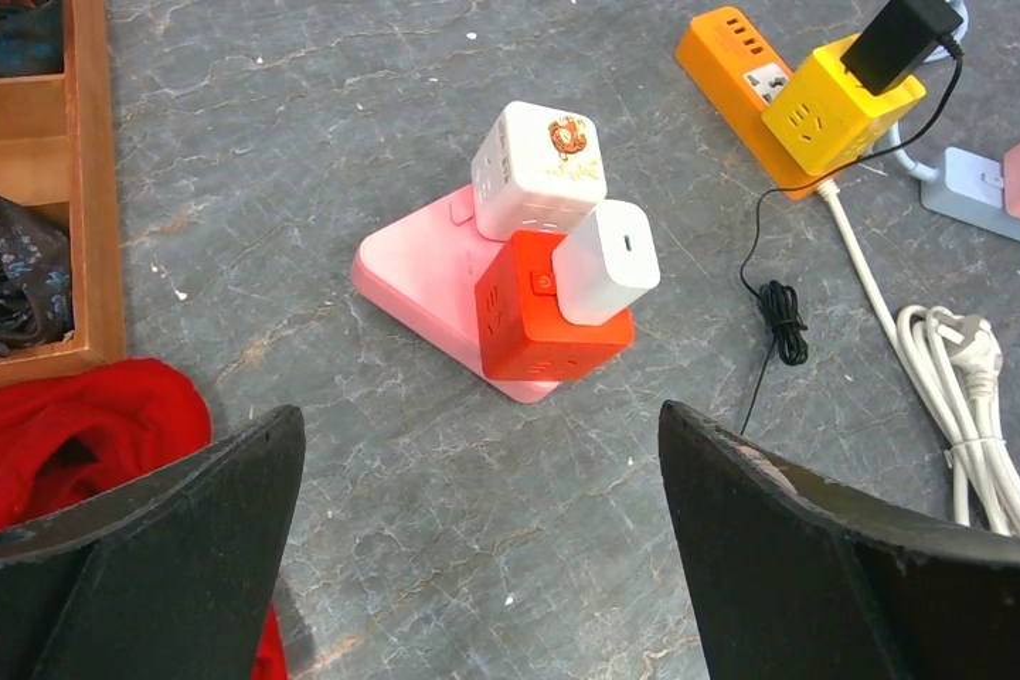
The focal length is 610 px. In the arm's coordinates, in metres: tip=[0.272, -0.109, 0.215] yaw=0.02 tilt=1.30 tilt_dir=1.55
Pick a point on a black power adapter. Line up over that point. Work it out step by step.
Black power adapter: pixel (891, 53)
Going straight down, the gripper lands at: (434, 524)
Gap right in the image ≈ 0.257 m
Gap up in the image ≈ 0.255 m
Image right, in the arm's axes = (cos(yaw), sin(yaw)) = (cos(0.02), sin(0.02)) = (1.000, 0.020)
Image up, in the arm's axes = (-sin(yaw), cos(yaw)) = (-0.020, 1.000)
Move = gap right × image right + gap up × image up = 0.257 × (1.000, 0.020) + 0.255 × (-0.020, 1.000) = (0.252, 0.260) m
New position = tip + move = (0.272, -0.109) + (0.252, 0.260) = (0.524, 0.151) m
Distance to move = √(0.252² + 0.260²) = 0.362 m
Lined up before moving (within 0.02 m)? 0.362 ≥ 0.02, so no
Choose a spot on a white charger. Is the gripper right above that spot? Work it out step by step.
White charger: pixel (604, 258)
Going straight down, the gripper lands at: (434, 524)
Gap right in the image ≈ 0.061 m
Gap up in the image ≈ 0.091 m
Image right, in the arm's axes = (cos(yaw), sin(yaw)) = (cos(0.02), sin(0.02)) = (1.000, 0.020)
Image up, in the arm's axes = (-sin(yaw), cos(yaw)) = (-0.020, 1.000)
Move = gap right × image right + gap up × image up = 0.061 × (1.000, 0.020) + 0.091 × (-0.020, 1.000) = (0.059, 0.092) m
New position = tip + move = (0.272, -0.109) + (0.059, 0.092) = (0.331, -0.017) m
Distance to move = √(0.059² + 0.092²) = 0.109 m
Lined up (within 0.02 m)? 0.109 ≥ 0.02, so no
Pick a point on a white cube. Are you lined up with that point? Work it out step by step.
White cube: pixel (537, 162)
Going straight down, the gripper lands at: (434, 524)
Gap right in the image ≈ 0.043 m
Gap up in the image ≈ 0.169 m
Image right, in the arm's axes = (cos(yaw), sin(yaw)) = (cos(0.02), sin(0.02)) = (1.000, 0.020)
Image up, in the arm's axes = (-sin(yaw), cos(yaw)) = (-0.020, 1.000)
Move = gap right × image right + gap up × image up = 0.043 × (1.000, 0.020) + 0.169 × (-0.020, 1.000) = (0.040, 0.170) m
New position = tip + move = (0.272, -0.109) + (0.040, 0.170) = (0.312, 0.061) m
Distance to move = √(0.040² + 0.170²) = 0.175 m
Lined up (within 0.02 m)? 0.175 ≥ 0.02, so no
